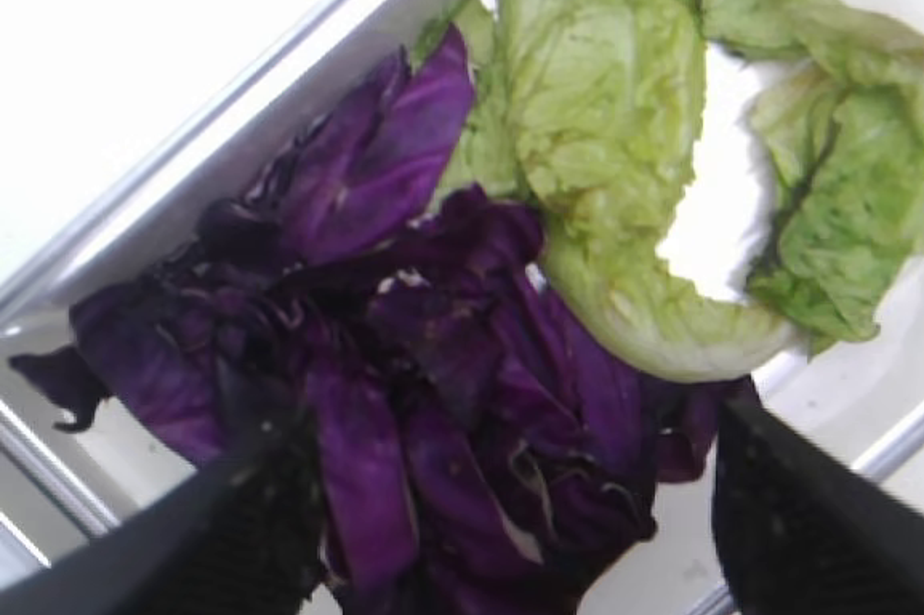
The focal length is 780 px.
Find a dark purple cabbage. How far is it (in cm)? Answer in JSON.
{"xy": [497, 452], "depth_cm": 18.2}
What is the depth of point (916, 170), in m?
0.172
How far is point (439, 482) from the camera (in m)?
0.171
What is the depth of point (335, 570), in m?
0.170
